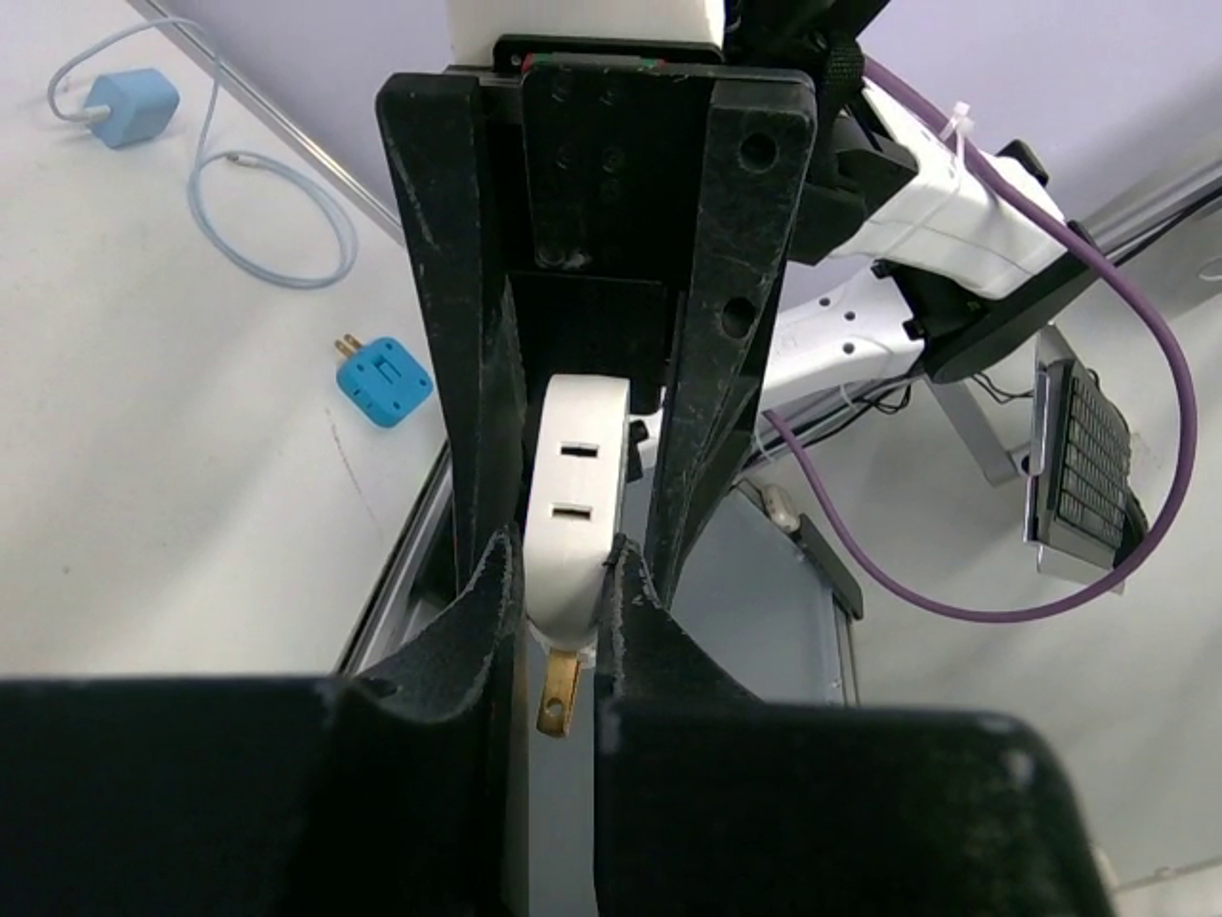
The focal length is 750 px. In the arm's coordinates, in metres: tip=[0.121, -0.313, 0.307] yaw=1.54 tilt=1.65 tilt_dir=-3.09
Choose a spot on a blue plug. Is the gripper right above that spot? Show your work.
Blue plug: at (384, 381)
Spot straight below the gripper: (86, 882)
Offset right in the image ≈ 0.032 m
Offset up in the image ≈ 0.332 m
Image right, in the arm's axes = (cos(yaw), sin(yaw)) = (cos(1.54), sin(1.54)) = (0.031, 1.000)
Image up, in the arm's axes = (-sin(yaw), cos(yaw)) = (-1.000, 0.031)
Move = offset right · image right + offset up · image up = 0.032 · (0.031, 1.000) + 0.332 · (-1.000, 0.031) = (-0.331, 0.042) m
New position = tip + move = (0.121, -0.313) + (-0.331, 0.042) = (-0.210, -0.271) m
Distance to move = √((-0.331)² + 0.042²) = 0.334 m
Lined up (within 0.02 m)? 0.334 ≥ 0.02, so no
